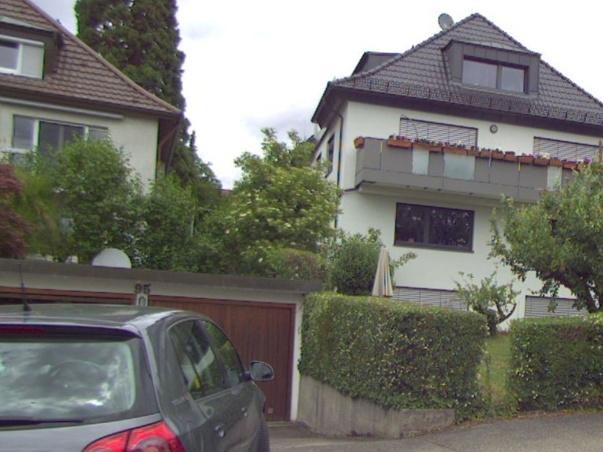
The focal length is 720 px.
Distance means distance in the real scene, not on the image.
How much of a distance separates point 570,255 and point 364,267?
27.5ft

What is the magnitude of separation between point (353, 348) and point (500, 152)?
15440 millimetres

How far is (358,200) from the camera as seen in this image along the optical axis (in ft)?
79.6

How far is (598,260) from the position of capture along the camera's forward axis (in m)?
12.4

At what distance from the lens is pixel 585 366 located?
8.82m

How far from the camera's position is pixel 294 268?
15340mm

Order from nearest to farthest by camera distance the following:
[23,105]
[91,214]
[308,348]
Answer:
[308,348] → [91,214] → [23,105]

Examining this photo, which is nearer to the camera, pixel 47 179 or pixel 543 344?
pixel 543 344

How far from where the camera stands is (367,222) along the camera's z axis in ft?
78.4

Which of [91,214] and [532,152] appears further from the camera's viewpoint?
[532,152]

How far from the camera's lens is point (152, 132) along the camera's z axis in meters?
26.2

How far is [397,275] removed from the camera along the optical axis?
79.4 feet

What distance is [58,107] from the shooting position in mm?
25704

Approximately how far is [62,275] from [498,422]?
7600mm

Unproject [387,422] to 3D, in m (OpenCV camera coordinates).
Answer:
(1.02, 2.26, 8.52)

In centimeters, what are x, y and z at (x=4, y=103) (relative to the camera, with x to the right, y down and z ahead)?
(-899, -358, 2541)

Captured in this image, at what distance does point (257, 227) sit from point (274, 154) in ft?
6.78

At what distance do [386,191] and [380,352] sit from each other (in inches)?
631

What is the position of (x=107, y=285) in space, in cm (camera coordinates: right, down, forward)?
(-308, 96, 1267)

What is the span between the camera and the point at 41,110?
84.1 feet

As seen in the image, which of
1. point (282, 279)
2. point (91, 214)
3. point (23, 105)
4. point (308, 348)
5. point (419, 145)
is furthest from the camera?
point (23, 105)

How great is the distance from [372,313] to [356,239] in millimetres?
12309

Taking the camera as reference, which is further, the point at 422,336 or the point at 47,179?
the point at 47,179
